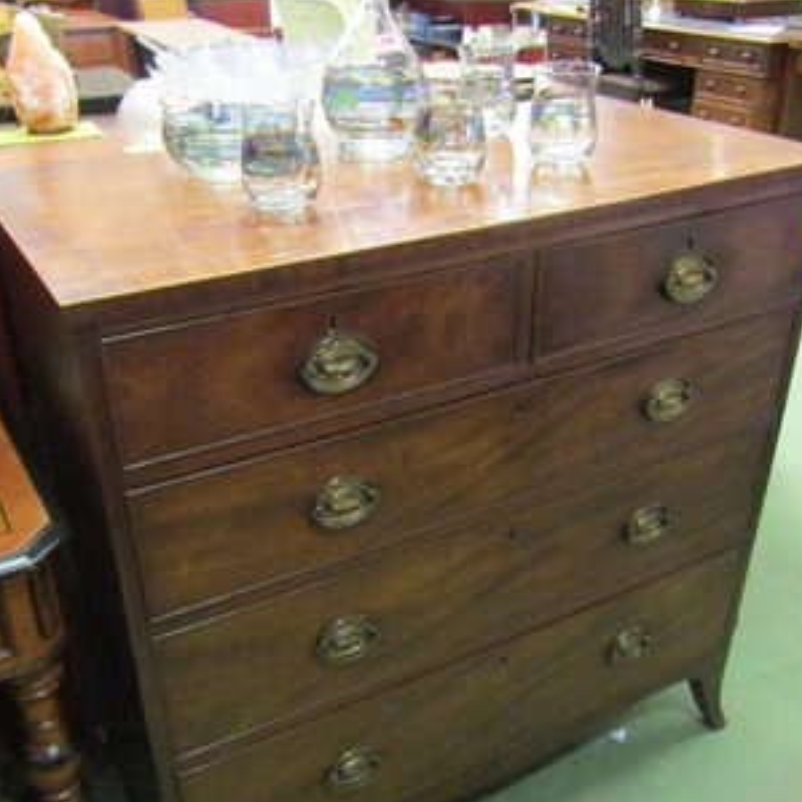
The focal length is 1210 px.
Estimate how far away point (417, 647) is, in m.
1.588
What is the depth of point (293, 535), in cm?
139.3
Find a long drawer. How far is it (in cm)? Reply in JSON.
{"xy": [446, 462], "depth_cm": 146.5}
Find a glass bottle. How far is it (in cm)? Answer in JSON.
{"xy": [374, 79], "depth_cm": 152.6}
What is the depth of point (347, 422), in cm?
135.8
